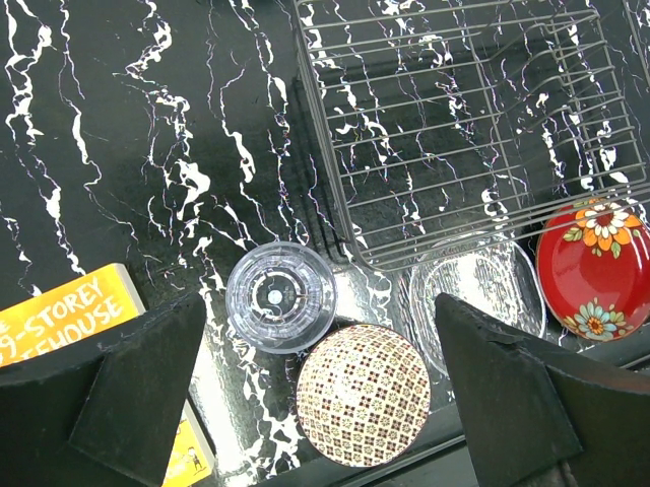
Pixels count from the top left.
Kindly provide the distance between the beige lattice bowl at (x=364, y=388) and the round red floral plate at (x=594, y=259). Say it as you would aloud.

thirty-two centimetres

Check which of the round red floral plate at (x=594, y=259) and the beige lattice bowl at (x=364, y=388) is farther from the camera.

the round red floral plate

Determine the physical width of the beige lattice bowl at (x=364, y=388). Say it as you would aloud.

eleven centimetres

